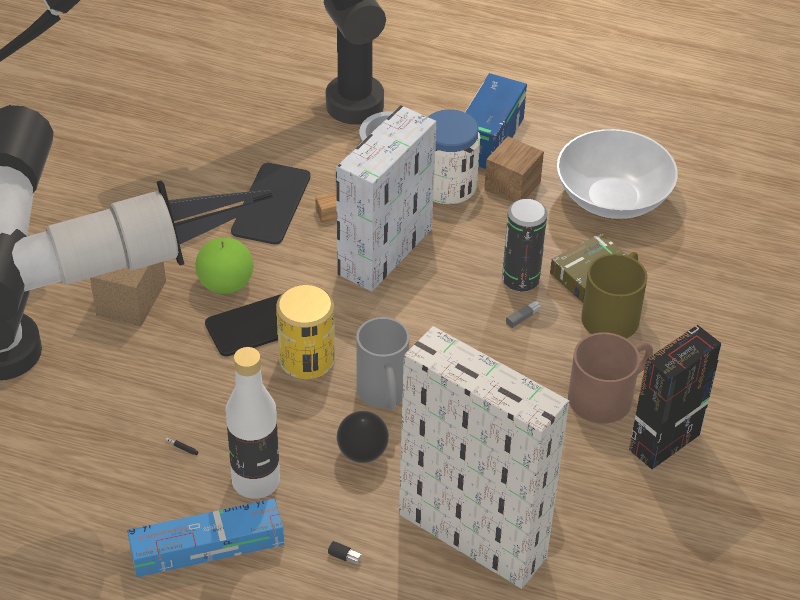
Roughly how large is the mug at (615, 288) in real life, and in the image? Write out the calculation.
Physical span ≈ 10.6 cm
Edge pixels: (609, 332), (620, 254)
Span in the image = √((620 − 609)² + (332 − 254)²) = 79 px
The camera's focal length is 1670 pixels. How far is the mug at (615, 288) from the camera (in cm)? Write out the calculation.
Depth = focal length × physical span / span in the image = 1670 × 10.6 / 79 = 224.1 cm
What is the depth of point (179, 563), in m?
1.989
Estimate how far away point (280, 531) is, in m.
1.999
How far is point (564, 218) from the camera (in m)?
2.423
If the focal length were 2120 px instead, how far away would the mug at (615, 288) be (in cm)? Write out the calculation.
Depth = focal length × physical span / span in the image = 2120 × 10.6 / 79 = 284.5 cm
